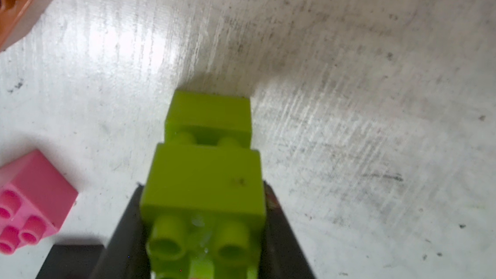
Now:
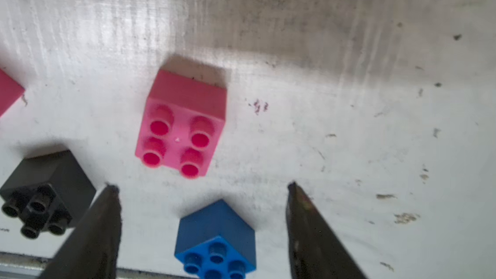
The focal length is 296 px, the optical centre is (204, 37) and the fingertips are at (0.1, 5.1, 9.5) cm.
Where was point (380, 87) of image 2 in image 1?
[393, 247]
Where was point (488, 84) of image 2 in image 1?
[477, 260]
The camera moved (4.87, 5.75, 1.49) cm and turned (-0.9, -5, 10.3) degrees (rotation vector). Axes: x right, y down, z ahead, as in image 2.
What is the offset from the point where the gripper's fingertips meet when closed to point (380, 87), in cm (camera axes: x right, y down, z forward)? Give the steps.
Same point in image 1: (393, 247)
Lens distortion: small, but non-square pixels can throw off triangulation
Depth ≈ 12.6 cm
Right of the camera = (x - centre x) · depth / focal length = (380 - 204) · 12.6 / 296 = 7.5 cm
Down from the camera = (y - centre y) · depth / focal length = (87 - 37) · 12.6 / 296 = 2.1 cm
From the fingertips = (right, down, depth) - fingertips = (7.5, 2.1, 12.6) - (0.1, 5.1, 9.5) = (7.4, -3.0, 3.1) cm
Is that point where the fingertips would close? no
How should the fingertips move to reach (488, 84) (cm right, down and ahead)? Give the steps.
Same point in image 1: (477, 260)
Lens distortion: small, but non-square pixels can throw off triangulation
Depth ≈ 12.2 cm
Right of the camera = (x - centre x) · depth / focal length = (488 - 204) · 12.2 / 296 = 11.7 cm
Down from the camera = (y - centre y) · depth / focal length = (84 - 37) · 12.2 / 296 = 1.9 cm
From the fingertips = (right, down, depth) - fingertips = (11.7, 1.9, 12.2) - (0.1, 5.1, 9.5) = (11.6, -3.2, 2.7) cm
Is that point where the fingertips would close? no
